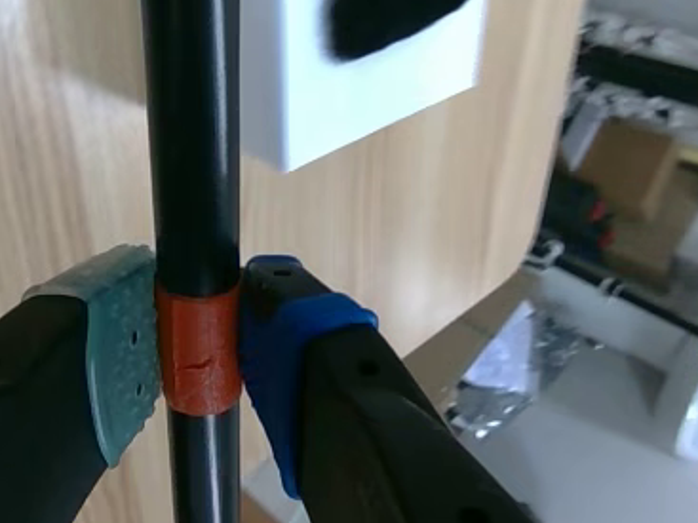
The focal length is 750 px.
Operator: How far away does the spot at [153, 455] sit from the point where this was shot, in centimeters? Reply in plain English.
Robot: The spot at [153, 455] lies at roughly 39 centimeters from the camera.
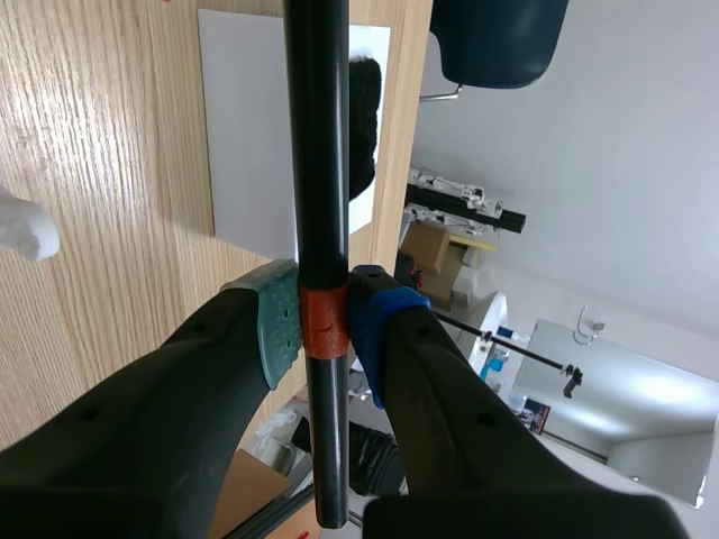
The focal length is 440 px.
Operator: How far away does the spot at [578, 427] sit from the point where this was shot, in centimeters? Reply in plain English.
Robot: The spot at [578, 427] lies at roughly 263 centimeters from the camera.
